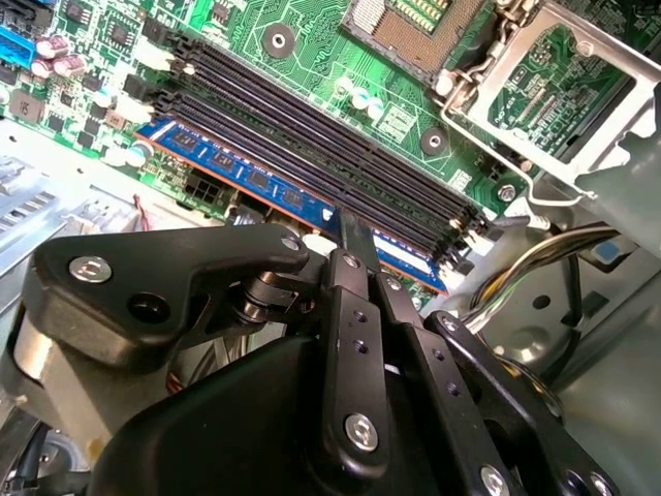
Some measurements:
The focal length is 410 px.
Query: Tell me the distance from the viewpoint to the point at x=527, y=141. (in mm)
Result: Roughly 159mm.
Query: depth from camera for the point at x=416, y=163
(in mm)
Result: That's 180mm.
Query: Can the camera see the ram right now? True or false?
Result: True
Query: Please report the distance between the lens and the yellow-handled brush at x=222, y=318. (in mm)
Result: No yellow-handled brush in view, so I can't say.
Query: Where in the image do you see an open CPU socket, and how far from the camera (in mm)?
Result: x=413, y=25, 152mm
